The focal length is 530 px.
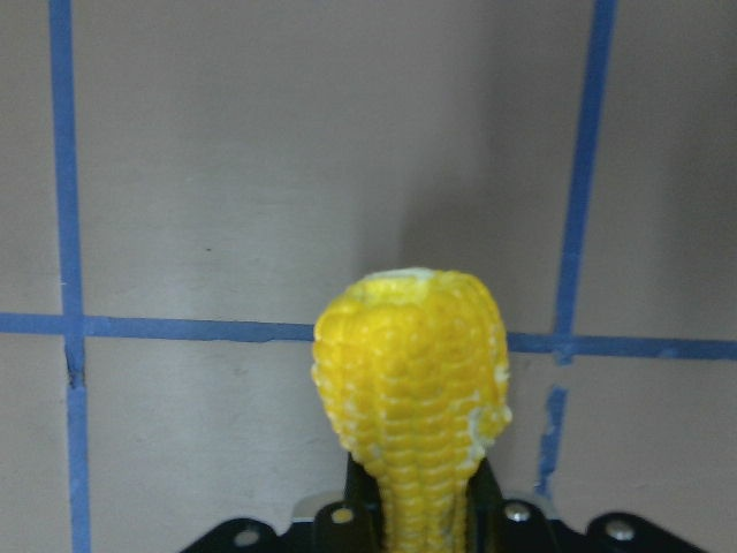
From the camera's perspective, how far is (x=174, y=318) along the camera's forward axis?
0.258 m

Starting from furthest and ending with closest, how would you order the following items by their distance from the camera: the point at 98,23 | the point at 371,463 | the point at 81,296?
the point at 81,296
the point at 98,23
the point at 371,463

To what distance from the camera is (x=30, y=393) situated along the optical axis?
0.265 m

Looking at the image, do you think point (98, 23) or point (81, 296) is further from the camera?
point (81, 296)

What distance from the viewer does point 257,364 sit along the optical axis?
26.3 centimetres

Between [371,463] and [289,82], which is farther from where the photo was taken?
[289,82]

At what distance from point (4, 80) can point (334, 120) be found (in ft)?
0.489

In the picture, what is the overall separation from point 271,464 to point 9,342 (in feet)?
0.464

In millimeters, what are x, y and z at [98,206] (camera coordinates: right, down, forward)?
(-127, -34, 249)

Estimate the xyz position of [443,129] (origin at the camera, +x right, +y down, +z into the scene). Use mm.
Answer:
(33, -68, 243)

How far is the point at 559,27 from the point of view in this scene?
0.235 metres

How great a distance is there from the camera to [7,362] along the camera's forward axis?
262mm

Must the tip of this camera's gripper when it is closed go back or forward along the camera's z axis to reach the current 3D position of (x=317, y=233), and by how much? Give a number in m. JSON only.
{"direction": "forward", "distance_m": 0.091}

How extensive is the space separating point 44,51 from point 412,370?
0.224 meters

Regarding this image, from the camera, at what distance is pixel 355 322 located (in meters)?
0.140

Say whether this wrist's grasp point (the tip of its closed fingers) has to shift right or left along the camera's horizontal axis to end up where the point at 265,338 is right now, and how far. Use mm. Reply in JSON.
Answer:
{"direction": "left", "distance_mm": 64}

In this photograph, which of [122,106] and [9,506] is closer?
[122,106]

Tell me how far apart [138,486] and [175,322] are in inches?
3.57

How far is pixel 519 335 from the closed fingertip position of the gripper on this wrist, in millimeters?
122

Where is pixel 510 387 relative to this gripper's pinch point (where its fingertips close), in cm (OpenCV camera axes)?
(5.7, -0.3, 10.6)

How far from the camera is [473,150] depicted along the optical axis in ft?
0.804

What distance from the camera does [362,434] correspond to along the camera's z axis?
0.139m

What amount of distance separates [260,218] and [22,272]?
11.8 centimetres

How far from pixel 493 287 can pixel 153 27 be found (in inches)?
7.63

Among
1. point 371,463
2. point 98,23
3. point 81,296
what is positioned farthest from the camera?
point 81,296

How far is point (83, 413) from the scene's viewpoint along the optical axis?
0.267 metres

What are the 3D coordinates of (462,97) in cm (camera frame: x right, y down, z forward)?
(4.1, -8.2, 24.1)
